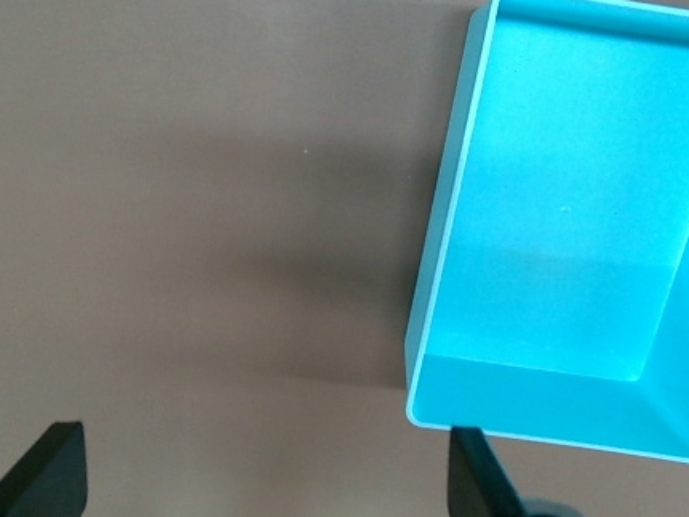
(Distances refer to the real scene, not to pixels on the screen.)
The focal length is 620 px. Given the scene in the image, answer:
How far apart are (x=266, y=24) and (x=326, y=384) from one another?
32.2cm

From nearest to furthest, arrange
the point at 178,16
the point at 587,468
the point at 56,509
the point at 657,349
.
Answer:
the point at 56,509, the point at 178,16, the point at 657,349, the point at 587,468

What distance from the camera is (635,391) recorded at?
571mm

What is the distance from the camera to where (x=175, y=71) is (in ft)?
1.582

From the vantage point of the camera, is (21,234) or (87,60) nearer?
(87,60)

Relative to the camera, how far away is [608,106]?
19.60 inches

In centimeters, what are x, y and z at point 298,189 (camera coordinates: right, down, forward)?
(-3.9, -5.8, 51.8)

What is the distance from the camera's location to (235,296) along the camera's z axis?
550 mm

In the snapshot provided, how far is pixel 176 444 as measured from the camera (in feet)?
1.976

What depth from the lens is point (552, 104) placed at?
1.629 ft

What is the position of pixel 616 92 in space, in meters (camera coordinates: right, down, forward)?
(0.216, -0.133, 0.494)

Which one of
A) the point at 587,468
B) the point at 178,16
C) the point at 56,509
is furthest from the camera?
the point at 587,468

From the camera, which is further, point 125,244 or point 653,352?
point 653,352

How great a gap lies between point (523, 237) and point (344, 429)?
245 mm

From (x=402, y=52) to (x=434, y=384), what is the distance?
0.897 feet

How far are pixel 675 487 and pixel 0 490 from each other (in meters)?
0.662

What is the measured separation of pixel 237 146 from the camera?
50.4 centimetres

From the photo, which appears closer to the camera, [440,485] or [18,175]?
[18,175]

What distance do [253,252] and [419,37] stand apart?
0.225 m

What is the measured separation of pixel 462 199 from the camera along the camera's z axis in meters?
0.523

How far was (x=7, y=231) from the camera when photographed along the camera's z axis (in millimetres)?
525

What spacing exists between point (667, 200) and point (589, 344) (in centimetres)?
14.2

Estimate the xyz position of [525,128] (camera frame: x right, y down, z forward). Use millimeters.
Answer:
(146, -106, 503)
